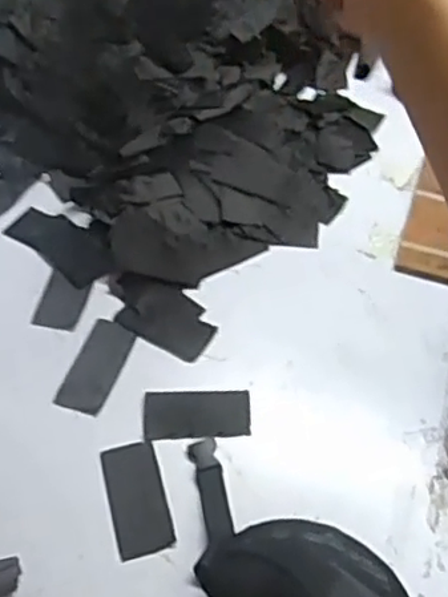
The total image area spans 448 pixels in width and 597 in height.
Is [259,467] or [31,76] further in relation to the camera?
[31,76]

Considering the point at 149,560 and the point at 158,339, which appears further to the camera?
the point at 158,339

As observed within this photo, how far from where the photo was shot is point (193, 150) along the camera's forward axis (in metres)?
1.034

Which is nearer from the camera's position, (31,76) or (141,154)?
(141,154)

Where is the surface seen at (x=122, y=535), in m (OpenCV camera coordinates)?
(-0.099, 0.235, 0.789)

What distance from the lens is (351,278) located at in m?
0.982

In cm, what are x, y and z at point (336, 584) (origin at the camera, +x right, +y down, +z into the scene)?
(10.3, 25.7, 69.7)

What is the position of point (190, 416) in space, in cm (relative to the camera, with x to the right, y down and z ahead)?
(-3.5, 13.1, 86.4)

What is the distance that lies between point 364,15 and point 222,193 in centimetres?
61.2

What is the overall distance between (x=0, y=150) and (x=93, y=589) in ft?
2.076

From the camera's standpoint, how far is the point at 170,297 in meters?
0.958

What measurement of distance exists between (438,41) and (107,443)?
0.601 meters

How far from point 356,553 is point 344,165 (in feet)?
1.865

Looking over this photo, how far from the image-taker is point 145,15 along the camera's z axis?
3.851ft

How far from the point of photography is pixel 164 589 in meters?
0.753

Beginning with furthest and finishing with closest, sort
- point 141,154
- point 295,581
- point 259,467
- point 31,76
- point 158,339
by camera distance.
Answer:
point 31,76
point 141,154
point 158,339
point 259,467
point 295,581

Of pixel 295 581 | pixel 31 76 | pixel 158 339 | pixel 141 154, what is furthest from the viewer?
pixel 31 76

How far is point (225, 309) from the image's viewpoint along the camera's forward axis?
94.6 centimetres

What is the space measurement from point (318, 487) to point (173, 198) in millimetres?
403

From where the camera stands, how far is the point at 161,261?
96.8 cm

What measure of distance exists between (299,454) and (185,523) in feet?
0.475

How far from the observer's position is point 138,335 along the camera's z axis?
0.925 m

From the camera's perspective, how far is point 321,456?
0.842m
